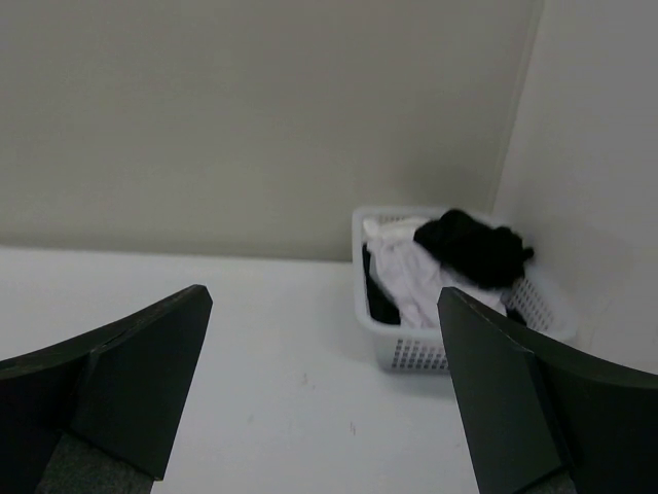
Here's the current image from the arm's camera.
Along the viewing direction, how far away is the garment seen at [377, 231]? About 0.688 meters
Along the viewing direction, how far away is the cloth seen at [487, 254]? About 0.564 meters
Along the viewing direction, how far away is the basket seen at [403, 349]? About 0.494 meters
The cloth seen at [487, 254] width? About 0.078 meters
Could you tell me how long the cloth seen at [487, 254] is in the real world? About 0.150 meters
